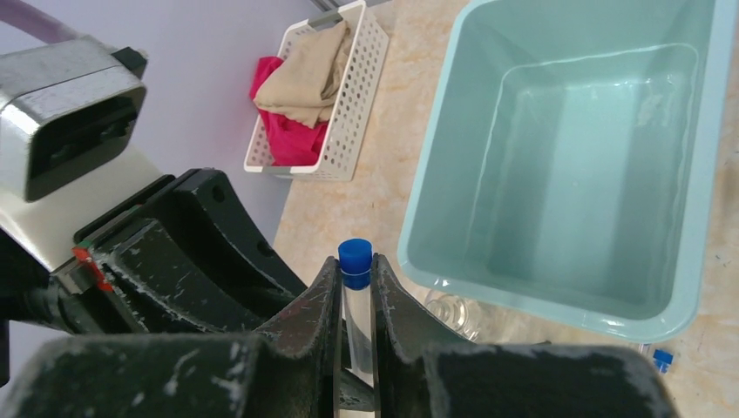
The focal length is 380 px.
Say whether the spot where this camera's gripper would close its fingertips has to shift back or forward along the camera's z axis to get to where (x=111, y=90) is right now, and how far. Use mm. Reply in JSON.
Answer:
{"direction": "back", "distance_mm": 29}

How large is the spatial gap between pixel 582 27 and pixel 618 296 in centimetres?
25.9

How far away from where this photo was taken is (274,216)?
759 millimetres

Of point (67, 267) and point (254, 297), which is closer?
point (67, 267)

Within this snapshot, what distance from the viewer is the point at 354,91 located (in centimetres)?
59.6

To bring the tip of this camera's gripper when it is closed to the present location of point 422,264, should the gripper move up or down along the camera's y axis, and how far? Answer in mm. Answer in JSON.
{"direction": "down", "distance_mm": 28}

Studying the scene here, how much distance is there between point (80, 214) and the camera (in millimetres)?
138

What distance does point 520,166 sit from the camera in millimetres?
447

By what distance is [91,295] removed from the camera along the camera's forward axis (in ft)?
0.461

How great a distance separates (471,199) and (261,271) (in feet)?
1.003

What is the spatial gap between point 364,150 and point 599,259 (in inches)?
14.73

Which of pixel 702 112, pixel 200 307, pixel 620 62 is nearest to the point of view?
pixel 200 307

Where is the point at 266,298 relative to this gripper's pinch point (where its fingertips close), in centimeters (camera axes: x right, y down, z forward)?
(-4.3, 1.9, 2.4)

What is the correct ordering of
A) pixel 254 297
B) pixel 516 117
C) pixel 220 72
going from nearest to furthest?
pixel 254 297
pixel 516 117
pixel 220 72

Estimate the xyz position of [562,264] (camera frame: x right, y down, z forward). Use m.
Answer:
(0.201, 0.055, 0.390)

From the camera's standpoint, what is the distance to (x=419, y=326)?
81 millimetres

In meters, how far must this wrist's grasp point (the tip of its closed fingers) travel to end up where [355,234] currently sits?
0.435

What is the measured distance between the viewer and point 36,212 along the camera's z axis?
0.423 ft

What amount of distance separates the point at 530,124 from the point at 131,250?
443 millimetres

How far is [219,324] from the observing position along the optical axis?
0.143m

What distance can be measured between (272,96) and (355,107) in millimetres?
140

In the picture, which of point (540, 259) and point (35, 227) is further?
point (540, 259)

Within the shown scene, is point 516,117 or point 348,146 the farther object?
point 348,146

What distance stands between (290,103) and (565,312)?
0.494 metres

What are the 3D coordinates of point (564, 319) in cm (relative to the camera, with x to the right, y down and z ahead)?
(13.1, 7.3, 25.3)

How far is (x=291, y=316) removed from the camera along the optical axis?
87 millimetres

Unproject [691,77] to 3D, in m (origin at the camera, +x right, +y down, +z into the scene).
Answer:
(0.294, -0.122, 0.340)
